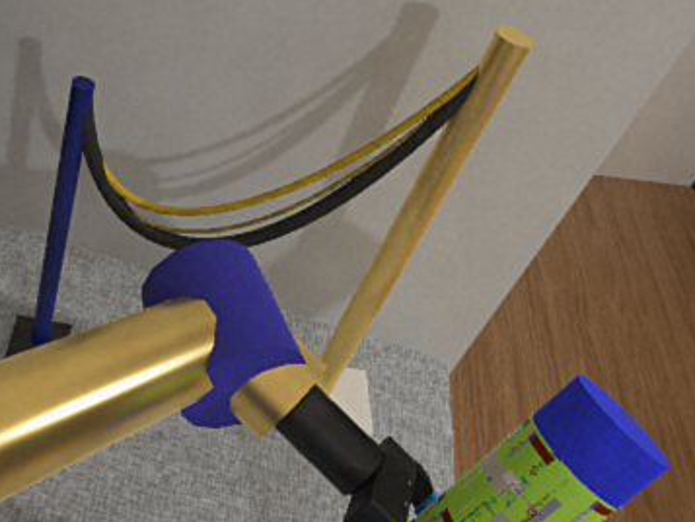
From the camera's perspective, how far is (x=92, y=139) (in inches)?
23.89

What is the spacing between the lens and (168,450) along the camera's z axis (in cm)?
75.0

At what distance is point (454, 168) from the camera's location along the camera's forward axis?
64.7cm

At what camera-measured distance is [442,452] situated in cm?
87.2

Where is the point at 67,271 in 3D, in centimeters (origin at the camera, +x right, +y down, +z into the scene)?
(-30.0, 1.2, 85.6)

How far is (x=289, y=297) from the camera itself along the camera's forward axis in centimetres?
92.0

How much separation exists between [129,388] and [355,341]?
0.345 meters

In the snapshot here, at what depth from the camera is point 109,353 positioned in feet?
1.513

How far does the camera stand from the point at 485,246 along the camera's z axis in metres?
0.859

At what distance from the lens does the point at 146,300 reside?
0.572 meters

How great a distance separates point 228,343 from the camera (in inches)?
20.48

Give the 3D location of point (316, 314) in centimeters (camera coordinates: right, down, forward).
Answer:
(-3.6, 6.1, 93.6)

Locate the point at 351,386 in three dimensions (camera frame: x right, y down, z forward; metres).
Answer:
(0.003, 0.132, 0.870)
